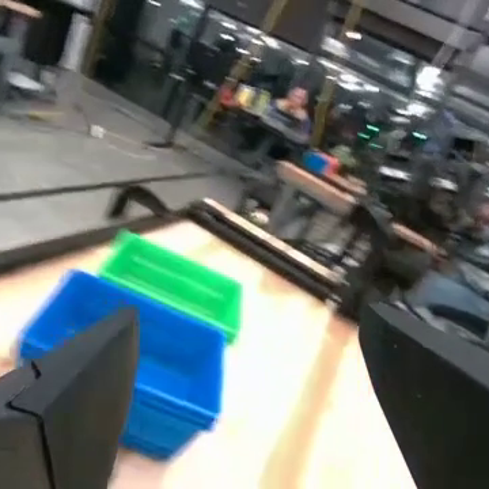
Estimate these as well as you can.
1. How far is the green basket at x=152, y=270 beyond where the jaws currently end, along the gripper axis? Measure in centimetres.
37.9 cm
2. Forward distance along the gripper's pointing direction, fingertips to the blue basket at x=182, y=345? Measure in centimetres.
25.9 cm
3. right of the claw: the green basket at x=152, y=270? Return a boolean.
False
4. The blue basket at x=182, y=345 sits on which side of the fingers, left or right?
Left
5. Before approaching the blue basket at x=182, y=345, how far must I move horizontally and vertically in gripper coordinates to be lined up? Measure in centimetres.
Left: 3.6 cm, then down: 17.0 cm
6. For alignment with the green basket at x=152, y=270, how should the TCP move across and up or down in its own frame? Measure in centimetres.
Left: 7.8 cm, then down: 14.5 cm
